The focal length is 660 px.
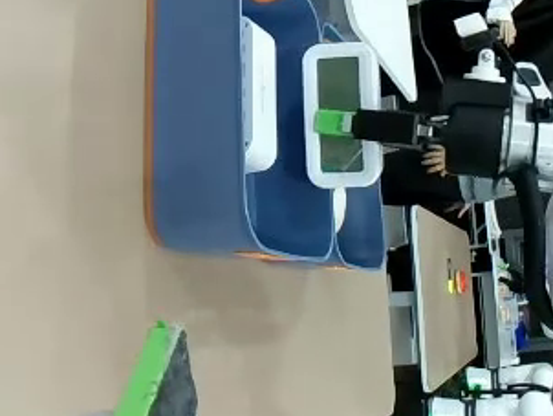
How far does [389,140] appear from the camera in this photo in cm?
56.8

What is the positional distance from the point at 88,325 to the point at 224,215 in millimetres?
130

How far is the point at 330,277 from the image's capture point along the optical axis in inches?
36.81

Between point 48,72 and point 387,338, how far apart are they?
2.866ft

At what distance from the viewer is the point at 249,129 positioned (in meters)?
0.55

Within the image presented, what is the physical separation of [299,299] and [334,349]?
0.14 metres

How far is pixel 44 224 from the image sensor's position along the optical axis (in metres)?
0.42

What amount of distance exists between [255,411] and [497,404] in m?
1.65

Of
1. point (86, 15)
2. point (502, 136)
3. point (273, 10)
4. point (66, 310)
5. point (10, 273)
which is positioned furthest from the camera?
point (273, 10)

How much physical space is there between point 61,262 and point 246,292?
0.914ft

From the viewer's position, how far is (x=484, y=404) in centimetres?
210.6

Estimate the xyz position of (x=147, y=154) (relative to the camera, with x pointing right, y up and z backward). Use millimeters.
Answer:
(-108, 43, -546)

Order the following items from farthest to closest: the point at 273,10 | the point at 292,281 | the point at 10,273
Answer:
the point at 292,281
the point at 273,10
the point at 10,273

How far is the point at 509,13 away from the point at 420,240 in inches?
48.91

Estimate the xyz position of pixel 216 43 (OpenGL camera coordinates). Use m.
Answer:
(-0.049, 0.131, -0.521)

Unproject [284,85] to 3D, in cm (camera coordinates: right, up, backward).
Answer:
(0.8, 13.2, -70.7)

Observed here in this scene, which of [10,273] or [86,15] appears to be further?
[86,15]

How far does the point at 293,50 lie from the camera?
709mm

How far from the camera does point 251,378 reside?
0.67m

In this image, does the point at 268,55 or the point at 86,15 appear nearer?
the point at 86,15

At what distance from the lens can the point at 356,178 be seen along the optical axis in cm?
61.8

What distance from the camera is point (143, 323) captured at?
51.5 cm

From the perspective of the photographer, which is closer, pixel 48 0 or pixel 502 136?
pixel 48 0
